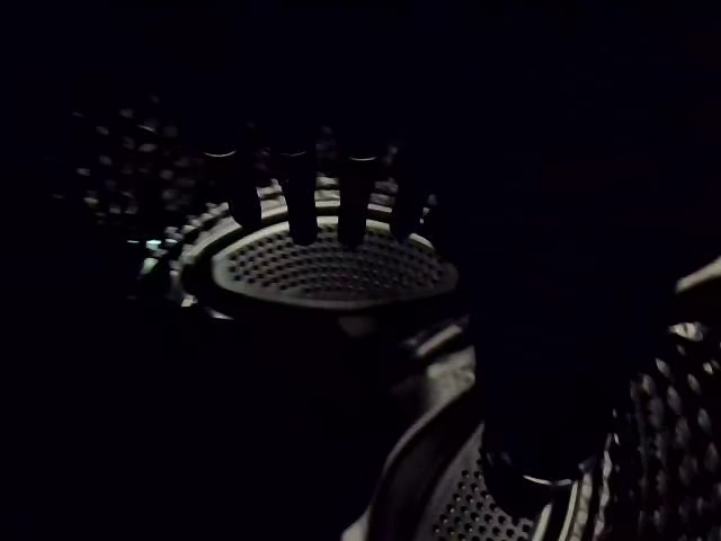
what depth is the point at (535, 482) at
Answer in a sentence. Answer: The point at (535, 482) has a depth from the camera of 21.1 cm.
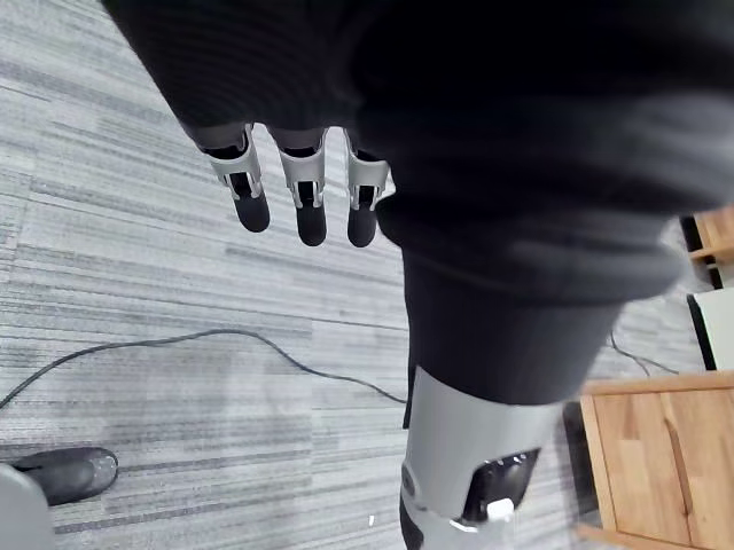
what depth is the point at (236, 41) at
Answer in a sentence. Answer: The point at (236, 41) has a depth from the camera of 6.1 cm.
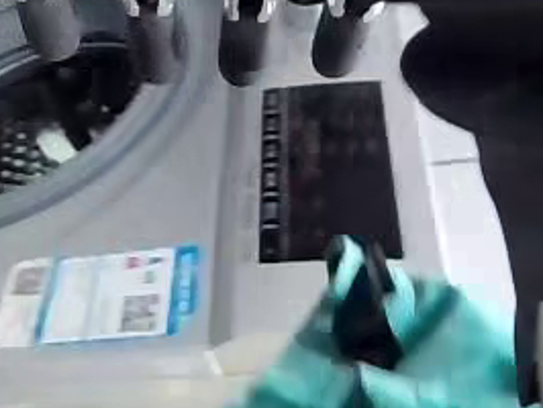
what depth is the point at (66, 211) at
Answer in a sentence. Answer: The point at (66, 211) has a depth from the camera of 39.9 cm.
